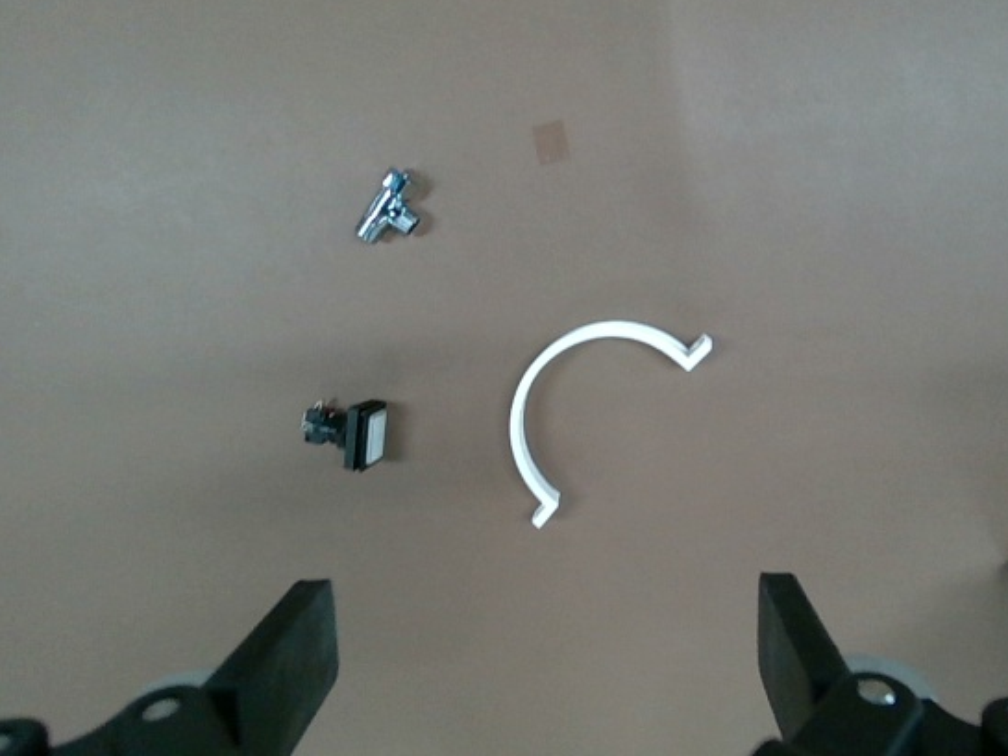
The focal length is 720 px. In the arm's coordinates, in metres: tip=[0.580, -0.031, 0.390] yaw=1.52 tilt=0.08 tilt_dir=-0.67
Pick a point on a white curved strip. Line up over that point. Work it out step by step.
White curved strip: pixel (661, 341)
Where the gripper would land: (606, 322)
Gap right in the image ≈ 0.041 m
Gap up in the image ≈ -0.013 m
Image right, in the arm's axes = (cos(yaw), sin(yaw)) = (cos(1.52), sin(1.52)) = (0.051, 0.999)
Image up, in the arm's axes = (-sin(yaw), cos(yaw)) = (-0.999, 0.051)
Move = gap right × image right + gap up × image up = 0.041 × (0.051, 0.999) + (-0.013) × (-0.999, 0.051) = (0.015, 0.040) m
Goal = tip + move = (0.580, -0.031) + (0.015, 0.040) = (0.595, 0.009) m
Length of the move = √(0.015² + 0.040²) = 0.043 m
Lined up before the move (within 0.02 m)? 0.043 ≥ 0.02, so no
